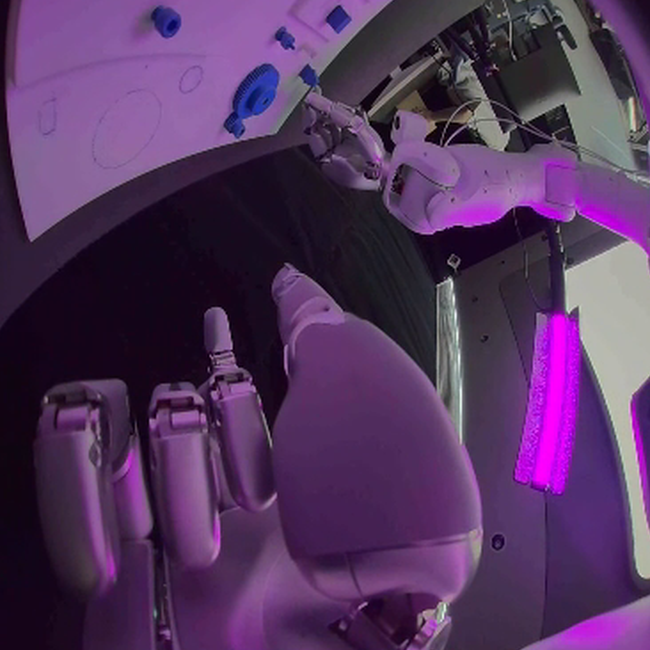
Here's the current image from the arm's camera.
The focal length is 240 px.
From the lens, the spot at pixel (146, 137) is about 149 mm away.
The Euclidean distance from the spot at pixel (263, 100) to the spot at pixel (121, 137) measures 161 mm.
The scene depth at the spot at pixel (482, 301) is 2383 mm.
Given the spot at pixel (451, 293) and the spot at pixel (121, 137), the farther one from the lens is the spot at pixel (451, 293).
The spot at pixel (435, 261) lies at roughly 2991 mm from the camera.
